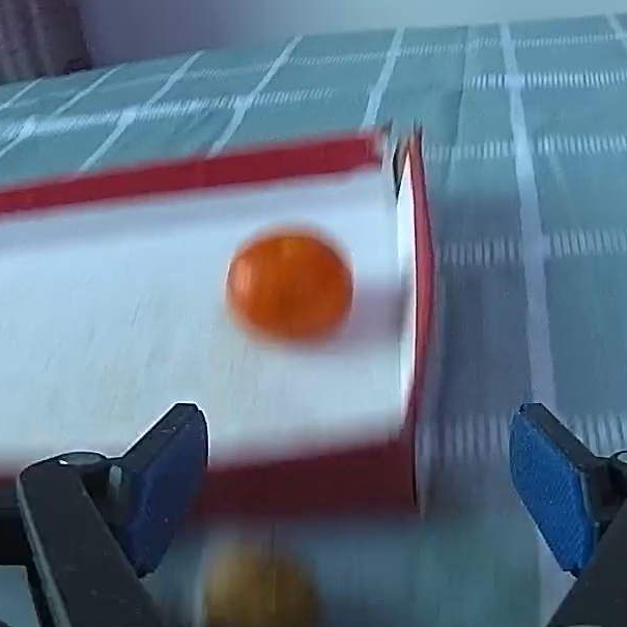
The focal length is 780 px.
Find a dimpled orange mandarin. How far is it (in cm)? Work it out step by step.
Pixel: (290, 280)
Edge pixels: (227, 286), (352, 286)
Apparent span = 352 - 227 = 125 px
Physical span: about 4.4 cm
Distance from the camera = focal length * physical span / apparent span = 780 * 4.4 / 125 = 27.5 cm
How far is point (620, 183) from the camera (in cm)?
35.3
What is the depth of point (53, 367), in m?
0.284
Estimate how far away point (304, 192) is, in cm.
35.9
